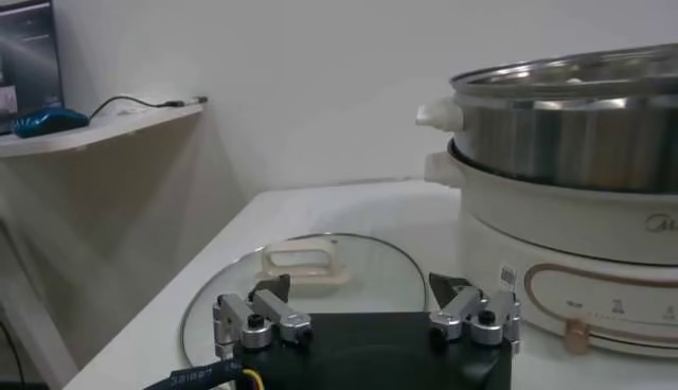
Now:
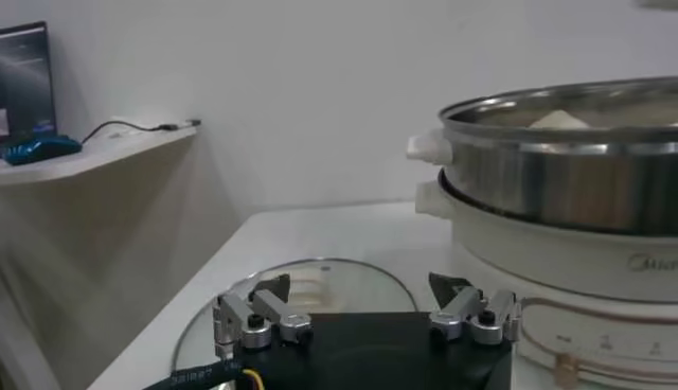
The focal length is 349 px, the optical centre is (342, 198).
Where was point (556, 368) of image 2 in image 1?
[566, 334]
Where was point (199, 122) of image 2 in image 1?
[206, 99]
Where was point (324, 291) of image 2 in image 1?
[332, 263]
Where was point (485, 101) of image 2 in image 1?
[498, 71]
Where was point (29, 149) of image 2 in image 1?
[37, 122]
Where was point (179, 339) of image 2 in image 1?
[187, 308]
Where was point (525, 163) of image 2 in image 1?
[539, 123]
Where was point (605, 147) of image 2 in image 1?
[624, 101]
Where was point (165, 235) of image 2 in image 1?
[173, 214]
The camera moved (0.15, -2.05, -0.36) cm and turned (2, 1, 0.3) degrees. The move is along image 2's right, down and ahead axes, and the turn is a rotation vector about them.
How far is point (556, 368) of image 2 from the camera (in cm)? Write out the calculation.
Match in image 1: (566, 334)
Lens distortion: small
Corrected for the turn = (566, 334) rotated by (-2, -1, -0.3) degrees = (561, 345)
Disparity in y = 345 - 368 = -23 px
Pixels from centre = 345 - 198 = 147 px
Depth = (focal length * move down - pixels from centre * move ahead) / disparity = (349 * (-2.05) - 147 * (-0.36)) / (-23) = (-715.45 - (-52.92)) / (-23) = -662.53 / (-23) = 28.8 cm
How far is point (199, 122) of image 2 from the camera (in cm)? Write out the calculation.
Match in image 1: (206, 99)
Lens distortion: small
Corrected for the turn = (206, 99) rotated by (-2, -1, -0.3) degrees = (200, 112)
Disparity in y = 112 - 122 = -10 px
Pixels from centre = 112 - 198 = -86 px
Depth = (focal length * move down - pixels from centre * move ahead) / disparity = (349 * (-2.05) - (-86) * (-0.36)) / (-10) = (-715.45 - 30.96) / (-10) = -746.41 / (-10) = 74.6 cm
